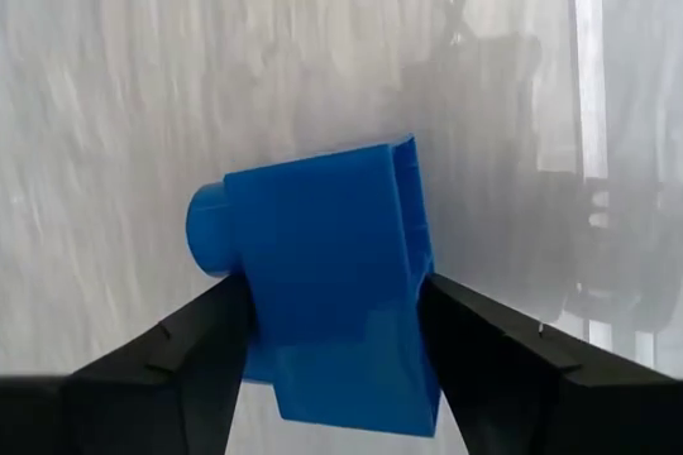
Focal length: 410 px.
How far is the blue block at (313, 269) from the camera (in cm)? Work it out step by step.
True span ≈ 5.9 cm
Edges: (297, 161), (337, 426)
Span in pixels = sqrt((337 - 297)^2 + (426 - 161)^2) = 268 px
Depth = focal length * true span / span in pixels = 410 * 5.9 / 268 = 9.0 cm
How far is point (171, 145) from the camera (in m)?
0.120
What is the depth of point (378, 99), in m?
0.099
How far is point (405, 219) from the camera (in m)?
0.088
